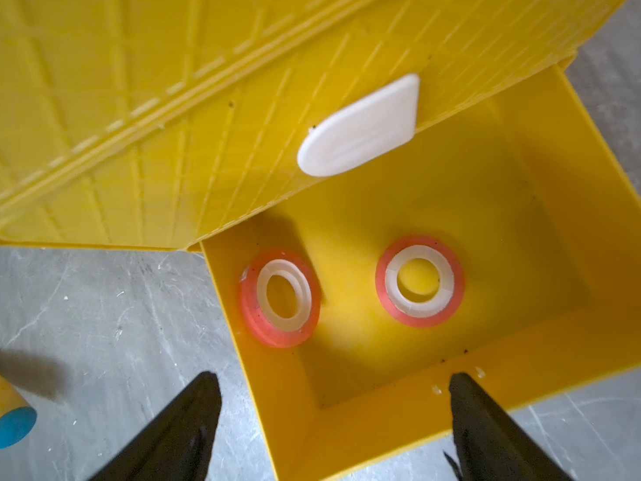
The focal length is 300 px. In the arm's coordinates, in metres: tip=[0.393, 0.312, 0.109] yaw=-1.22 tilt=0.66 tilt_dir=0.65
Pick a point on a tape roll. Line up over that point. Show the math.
Tape roll: at (425, 314)
Going straight down, the gripper lands at: (362, 331)
Error right in the image ~ 0.039 m
Error up in the image ~ 0.012 m
Image right, in the arm's axes = (cos(yaw), sin(yaw)) = (cos(-1.22), sin(-1.22)) = (0.344, -0.939)
Image up, in the arm's axes = (-sin(yaw), cos(yaw)) = (0.939, 0.344)
Move = error right * image right + error up * image up = 0.039 * (0.344, -0.939) + 0.012 * (0.939, 0.344) = (0.025, -0.032) m
New position = tip + move = (0.393, 0.312) + (0.025, -0.032) = (0.418, 0.280) m
Length of the move = sqrt(0.025**2 + (-0.032)**2) = 0.041 m
Lined up to begin with (within 0.02 m)? 0.041 >= 0.02, so no
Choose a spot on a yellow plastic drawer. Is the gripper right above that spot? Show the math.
Yellow plastic drawer: at (582, 303)
Going straight down, the gripper lands at: (362, 331)
Error right in the image ~ 0.124 m
Error up in the image ~ 0.021 m
Image right, in the arm's axes = (cos(yaw), sin(yaw)) = (cos(-1.22), sin(-1.22)) = (0.344, -0.939)
Image up, in the arm's axes = (-sin(yaw), cos(yaw)) = (0.939, 0.344)
Move = error right * image right + error up * image up = 0.124 * (0.344, -0.939) + 0.021 * (0.939, 0.344) = (0.062, -0.109) m
New position = tip + move = (0.393, 0.312) + (0.062, -0.109) = (0.455, 0.203) m
Length of the move = sqrt(0.062**2 + (-0.109)**2) = 0.125 m
Lined up (within 0.02 m)? 0.125 >= 0.02, so no
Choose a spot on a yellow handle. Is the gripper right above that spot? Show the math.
Yellow handle: at (2, 416)
Going straight down, the gripper lands at: (362, 331)
Error right in the image ~ -0.243 m
Error up in the image ~ -0.059 m
Image right, in the arm's axes = (cos(yaw), sin(yaw)) = (cos(-1.22), sin(-1.22)) = (0.344, -0.939)
Image up, in the arm's axes = (-sin(yaw), cos(yaw)) = (0.939, 0.344)
Move = error right * image right + error up * image up = -0.243 * (0.344, -0.939) + (-0.059) * (0.939, 0.344) = (-0.139, 0.208) m
New position = tip + move = (0.393, 0.312) + (-0.139, 0.208) = (0.254, 0.520) m
Length of the move = sqrt((-0.139)**2 + 0.208**2) = 0.250 m
Lined up (within 0.02 m)? 0.250 >= 0.02, so no
